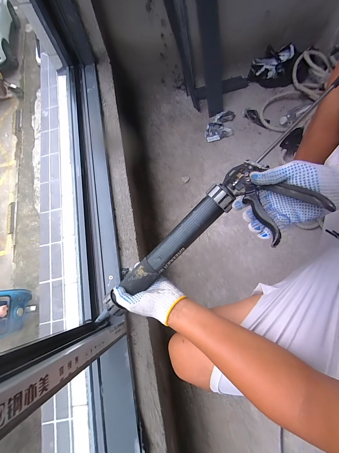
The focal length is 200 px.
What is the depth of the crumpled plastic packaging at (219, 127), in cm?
99.1
